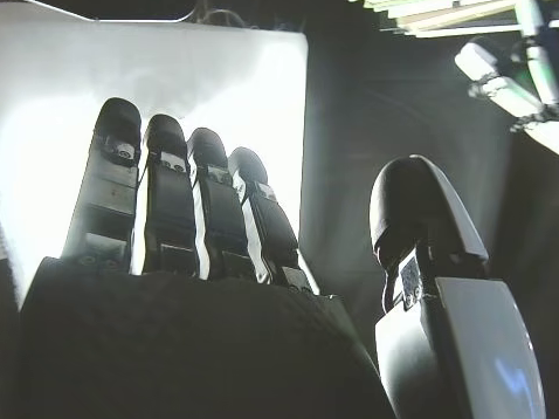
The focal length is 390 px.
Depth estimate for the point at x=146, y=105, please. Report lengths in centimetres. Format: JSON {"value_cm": 52.8}
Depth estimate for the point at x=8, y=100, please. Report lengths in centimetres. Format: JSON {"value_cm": 43.8}
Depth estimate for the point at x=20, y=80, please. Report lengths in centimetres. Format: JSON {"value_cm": 43.8}
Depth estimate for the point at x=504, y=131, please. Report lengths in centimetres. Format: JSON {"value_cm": 88.0}
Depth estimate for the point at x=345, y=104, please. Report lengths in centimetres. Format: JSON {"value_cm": 91.3}
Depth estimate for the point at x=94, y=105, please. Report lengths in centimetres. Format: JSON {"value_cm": 48.5}
